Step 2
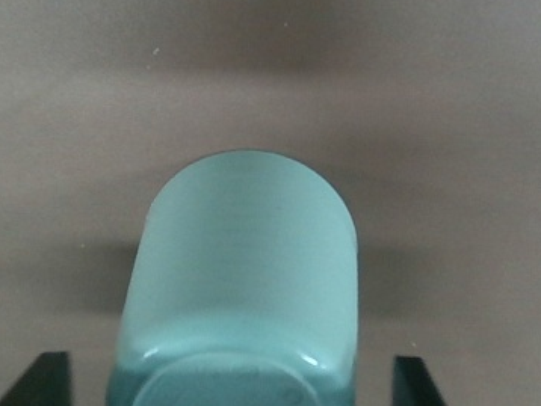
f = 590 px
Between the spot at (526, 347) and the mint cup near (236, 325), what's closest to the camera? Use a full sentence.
Of the spot at (526, 347) and the mint cup near (236, 325), the lower depth value goes to the mint cup near (236, 325).
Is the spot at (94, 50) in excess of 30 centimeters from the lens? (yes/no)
No.
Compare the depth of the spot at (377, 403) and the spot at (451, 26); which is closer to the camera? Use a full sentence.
Measured from the camera, the closer of the spot at (377, 403) and the spot at (451, 26) is the spot at (451, 26).
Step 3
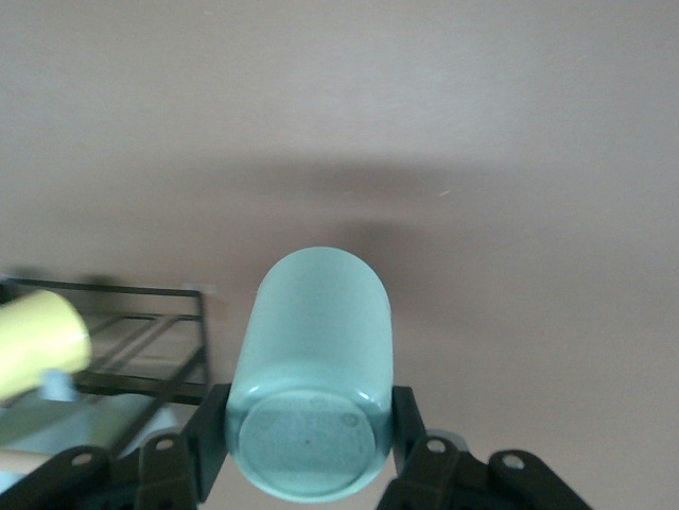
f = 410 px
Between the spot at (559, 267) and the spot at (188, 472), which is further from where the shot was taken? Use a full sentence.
Checking the spot at (188, 472) against the spot at (559, 267), the farther from the camera turns out to be the spot at (559, 267).
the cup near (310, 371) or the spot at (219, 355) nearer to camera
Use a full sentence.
The nearer to the camera, of the cup near (310, 371) and the spot at (219, 355), is the cup near (310, 371).
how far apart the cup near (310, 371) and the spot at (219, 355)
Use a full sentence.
The Euclidean distance from the cup near (310, 371) to the spot at (219, 355) measures 34.1 centimeters.
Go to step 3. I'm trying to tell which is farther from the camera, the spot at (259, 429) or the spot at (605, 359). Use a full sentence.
Between the spot at (259, 429) and the spot at (605, 359), the object deeper in the scene is the spot at (605, 359).
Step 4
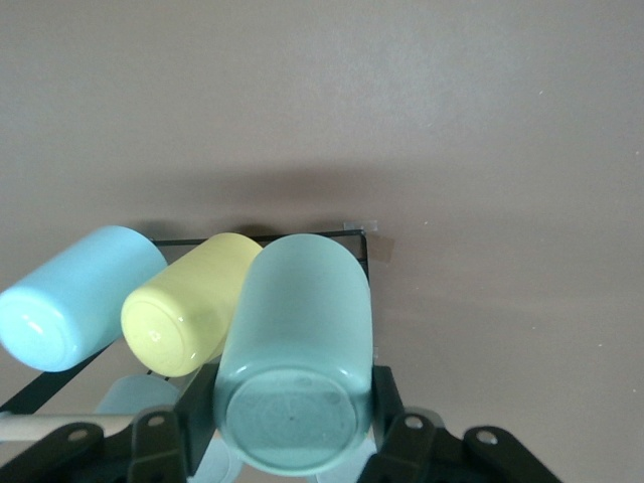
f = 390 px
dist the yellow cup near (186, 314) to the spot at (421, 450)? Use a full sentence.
In the real scene, the yellow cup near (186, 314) and the spot at (421, 450) are separated by 15.1 centimeters, point to point.
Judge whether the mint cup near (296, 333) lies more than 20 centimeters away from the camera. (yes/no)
No.
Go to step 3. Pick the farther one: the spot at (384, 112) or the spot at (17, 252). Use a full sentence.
Of the spot at (384, 112) and the spot at (17, 252), the one sitting further away is the spot at (17, 252).
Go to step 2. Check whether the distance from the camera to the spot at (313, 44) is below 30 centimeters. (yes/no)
Yes.
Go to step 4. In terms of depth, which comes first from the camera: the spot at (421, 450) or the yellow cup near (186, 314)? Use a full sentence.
Of the spot at (421, 450) and the yellow cup near (186, 314), the camera is closer to the spot at (421, 450).
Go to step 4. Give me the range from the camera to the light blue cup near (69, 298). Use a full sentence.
The light blue cup near (69, 298) lies at roughly 21.9 centimeters from the camera.
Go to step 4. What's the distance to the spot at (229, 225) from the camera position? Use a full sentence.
The z-distance from the camera to the spot at (229, 225) is 35.7 centimeters.
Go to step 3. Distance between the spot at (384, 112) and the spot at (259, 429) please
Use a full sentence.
Between the spot at (384, 112) and the spot at (259, 429), the distance is 29.4 centimeters.
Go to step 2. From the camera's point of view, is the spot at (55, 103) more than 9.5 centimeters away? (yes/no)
Yes.
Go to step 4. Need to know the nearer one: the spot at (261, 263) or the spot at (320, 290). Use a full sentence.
Comparing how far the spot at (261, 263) and the spot at (320, 290) are from the camera, the nearer is the spot at (320, 290).
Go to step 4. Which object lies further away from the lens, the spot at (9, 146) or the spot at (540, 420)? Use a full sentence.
Between the spot at (540, 420) and the spot at (9, 146), the one that lies farther from the camera is the spot at (540, 420).
